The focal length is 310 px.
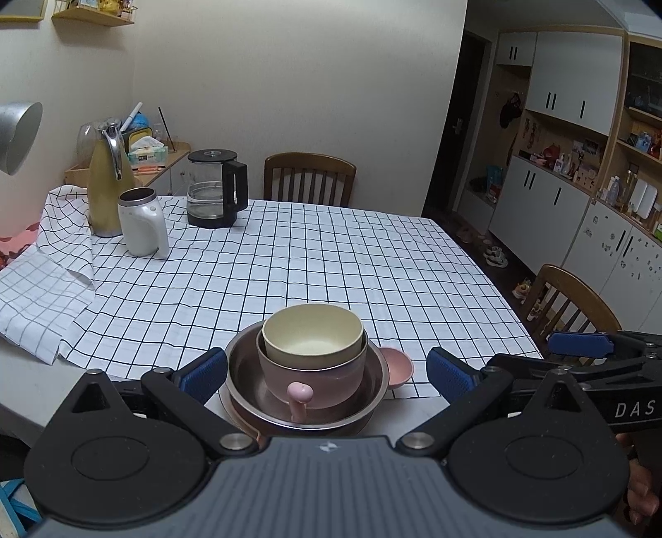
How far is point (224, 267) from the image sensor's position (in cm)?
61.0

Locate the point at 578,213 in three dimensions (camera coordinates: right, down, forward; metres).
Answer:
(1.780, -0.436, 1.625)

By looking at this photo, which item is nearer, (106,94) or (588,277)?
(106,94)

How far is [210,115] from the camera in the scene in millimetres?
1264

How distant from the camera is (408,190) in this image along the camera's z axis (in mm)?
1625

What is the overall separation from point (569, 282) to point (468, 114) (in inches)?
109.23

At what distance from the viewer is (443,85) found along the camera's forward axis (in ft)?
4.239

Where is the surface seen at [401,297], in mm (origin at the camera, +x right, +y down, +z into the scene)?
(149, 44, 614)

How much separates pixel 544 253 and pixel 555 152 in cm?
99.0

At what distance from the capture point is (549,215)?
6.315 feet

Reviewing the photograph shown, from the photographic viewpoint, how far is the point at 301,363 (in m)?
0.286

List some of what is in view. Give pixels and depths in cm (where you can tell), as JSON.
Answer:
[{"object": "checked tablecloth", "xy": [331, 265], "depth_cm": 67.7}, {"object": "glass kettle", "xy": [217, 188]}, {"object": "small wooden side shelf", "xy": [174, 155], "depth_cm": 121.5}, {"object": "tall yellow thermos jug", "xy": [108, 186], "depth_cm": 56.8}, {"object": "tissue box", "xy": [147, 151], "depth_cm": 98.1}, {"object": "white lidless mug", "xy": [143, 226], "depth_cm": 54.3}]

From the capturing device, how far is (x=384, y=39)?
1.146 metres

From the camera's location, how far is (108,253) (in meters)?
0.582

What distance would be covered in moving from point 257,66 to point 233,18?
292mm

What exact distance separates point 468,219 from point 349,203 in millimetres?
2054

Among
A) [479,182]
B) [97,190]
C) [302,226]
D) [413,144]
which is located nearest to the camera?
[97,190]

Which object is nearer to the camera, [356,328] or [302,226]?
[356,328]
